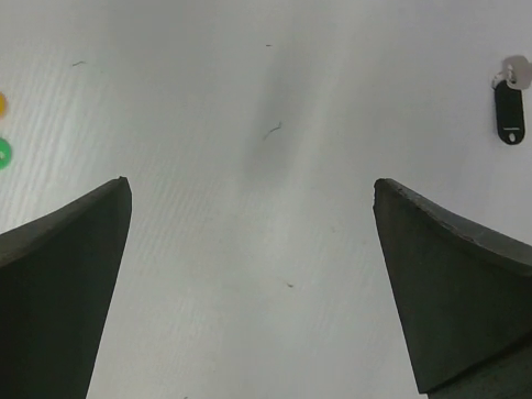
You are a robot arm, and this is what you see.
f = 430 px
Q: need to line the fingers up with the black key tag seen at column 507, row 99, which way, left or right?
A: Right.
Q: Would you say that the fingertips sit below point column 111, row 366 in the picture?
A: No.
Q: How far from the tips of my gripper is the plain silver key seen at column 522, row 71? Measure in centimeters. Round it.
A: Approximately 27 cm.
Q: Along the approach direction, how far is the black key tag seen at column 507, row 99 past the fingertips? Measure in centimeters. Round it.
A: Approximately 14 cm.
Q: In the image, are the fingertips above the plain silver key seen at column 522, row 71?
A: No.
